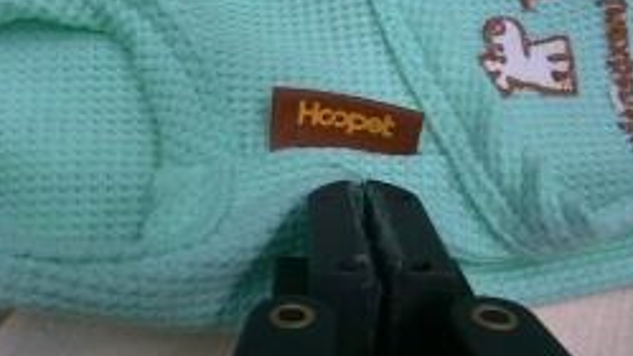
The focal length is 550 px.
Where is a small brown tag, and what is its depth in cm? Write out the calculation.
Pixel: (319, 118)
Edges: (274, 117), (421, 124)
Span in pixels = sqrt((421 - 274)**2 + (124 - 117)**2) = 147 px
True span ~ 2.7 cm
Depth = focal length * true span / span in pixels = 550 * 2.7 / 147 = 10.1 cm
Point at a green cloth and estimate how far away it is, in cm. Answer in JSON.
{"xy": [39, 41], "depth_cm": 9.8}
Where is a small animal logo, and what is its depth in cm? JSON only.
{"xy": [524, 64], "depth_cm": 11.2}
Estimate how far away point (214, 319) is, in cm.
9.0
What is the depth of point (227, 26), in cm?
10.6
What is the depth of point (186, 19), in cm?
10.2
